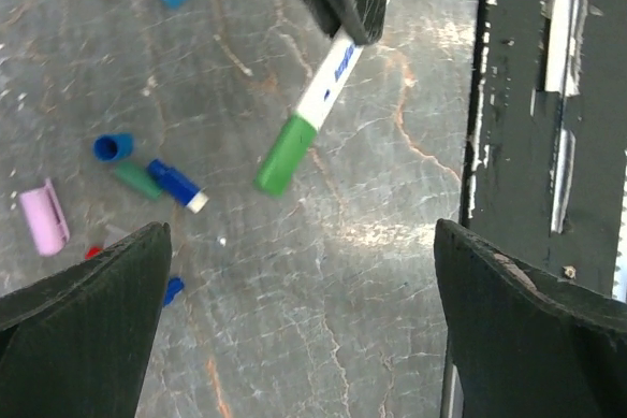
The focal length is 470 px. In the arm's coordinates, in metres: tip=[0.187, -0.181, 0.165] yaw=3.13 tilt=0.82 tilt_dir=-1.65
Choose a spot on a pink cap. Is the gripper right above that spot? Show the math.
Pink cap: pixel (39, 200)
Where the gripper would land: (286, 186)
Gap right in the image ≈ -0.146 m
Gap up in the image ≈ -0.004 m
Image right, in the arm's axes = (cos(yaw), sin(yaw)) = (cos(3.13), sin(3.13)) = (-1.000, 0.012)
Image up, in the arm's axes = (-sin(yaw), cos(yaw)) = (-0.012, -1.000)
Move = gap right × image right + gap up × image up = -0.146 × (-1.000, 0.012) + (-0.004) × (-0.012, -1.000) = (0.146, 0.002) m
New position = tip + move = (0.187, -0.181) + (0.146, 0.002) = (0.333, -0.179) m
Length of the move = √(0.146² + 0.002²) = 0.146 m
Lined up (within 0.02 m)? 0.146 ≥ 0.02, so no
